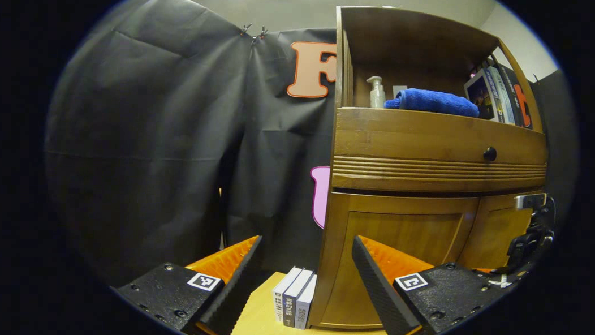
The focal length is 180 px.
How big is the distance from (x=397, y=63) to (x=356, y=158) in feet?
1.991

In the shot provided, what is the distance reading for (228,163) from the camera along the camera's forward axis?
1.877 feet

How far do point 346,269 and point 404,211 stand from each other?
167 mm

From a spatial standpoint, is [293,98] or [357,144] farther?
[293,98]

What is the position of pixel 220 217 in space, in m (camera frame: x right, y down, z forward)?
(-0.269, 0.198, 0.569)

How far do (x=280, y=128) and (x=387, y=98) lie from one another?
0.431 m

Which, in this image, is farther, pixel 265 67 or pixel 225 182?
pixel 265 67

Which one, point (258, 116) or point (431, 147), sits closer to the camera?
point (431, 147)

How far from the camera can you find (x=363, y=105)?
0.615m

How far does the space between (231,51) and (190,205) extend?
69.9 centimetres

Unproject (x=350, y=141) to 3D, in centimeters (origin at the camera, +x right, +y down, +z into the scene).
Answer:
(8.3, -4.6, 27.0)

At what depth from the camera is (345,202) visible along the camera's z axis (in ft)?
0.905

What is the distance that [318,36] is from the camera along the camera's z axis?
0.691 meters

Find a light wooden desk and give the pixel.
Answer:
(264, 328)

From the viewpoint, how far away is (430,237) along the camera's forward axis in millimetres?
229

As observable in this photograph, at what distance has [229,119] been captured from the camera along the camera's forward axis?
571 millimetres

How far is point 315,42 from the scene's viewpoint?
68.9 centimetres

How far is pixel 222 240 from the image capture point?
0.606m
